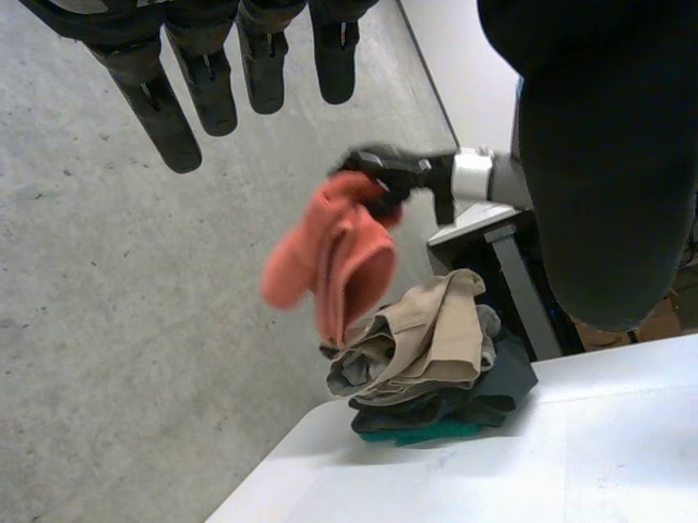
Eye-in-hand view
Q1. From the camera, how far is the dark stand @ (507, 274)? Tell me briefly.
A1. Estimated at 169.5 cm.

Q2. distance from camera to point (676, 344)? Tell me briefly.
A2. Close to 58.1 cm.

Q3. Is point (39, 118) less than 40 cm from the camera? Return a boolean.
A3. False

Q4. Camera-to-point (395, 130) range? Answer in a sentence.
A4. Point (395, 130) sits about 187.9 cm away.

